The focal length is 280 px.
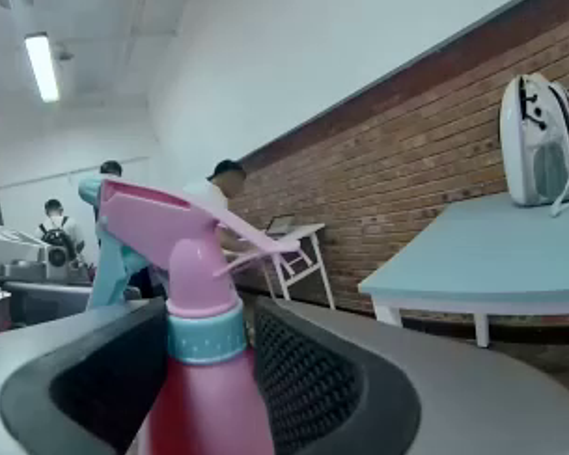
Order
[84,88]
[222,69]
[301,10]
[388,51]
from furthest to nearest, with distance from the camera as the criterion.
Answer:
[84,88], [222,69], [301,10], [388,51]

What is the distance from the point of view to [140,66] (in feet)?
9.311

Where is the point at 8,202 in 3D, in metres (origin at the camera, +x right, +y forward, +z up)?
(-3.609, 2.628, 0.152)

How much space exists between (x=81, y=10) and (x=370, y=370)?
9.805 ft

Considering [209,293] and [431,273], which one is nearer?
[209,293]

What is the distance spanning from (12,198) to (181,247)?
4.357 metres

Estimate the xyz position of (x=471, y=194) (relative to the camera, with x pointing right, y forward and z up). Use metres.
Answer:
(0.876, 1.263, 0.117)

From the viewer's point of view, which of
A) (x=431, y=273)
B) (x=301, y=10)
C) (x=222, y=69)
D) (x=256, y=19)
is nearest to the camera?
(x=431, y=273)

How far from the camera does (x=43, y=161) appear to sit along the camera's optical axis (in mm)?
2858

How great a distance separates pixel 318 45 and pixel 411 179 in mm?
889

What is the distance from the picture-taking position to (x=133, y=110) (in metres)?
3.556

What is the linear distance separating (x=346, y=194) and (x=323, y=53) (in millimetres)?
873

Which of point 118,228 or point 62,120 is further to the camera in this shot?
point 62,120

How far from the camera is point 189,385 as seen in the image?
0.334ft

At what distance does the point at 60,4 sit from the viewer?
1371 mm

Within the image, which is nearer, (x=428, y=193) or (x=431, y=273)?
(x=431, y=273)

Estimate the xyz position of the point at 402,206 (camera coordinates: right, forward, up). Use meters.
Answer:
(0.646, 1.560, 0.101)

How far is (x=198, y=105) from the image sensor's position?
2.621 m

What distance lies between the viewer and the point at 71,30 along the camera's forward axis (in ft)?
5.690

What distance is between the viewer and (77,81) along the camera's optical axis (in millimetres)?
2554

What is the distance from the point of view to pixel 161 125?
3.602 m

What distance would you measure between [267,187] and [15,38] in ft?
9.424

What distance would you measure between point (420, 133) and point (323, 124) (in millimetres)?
628
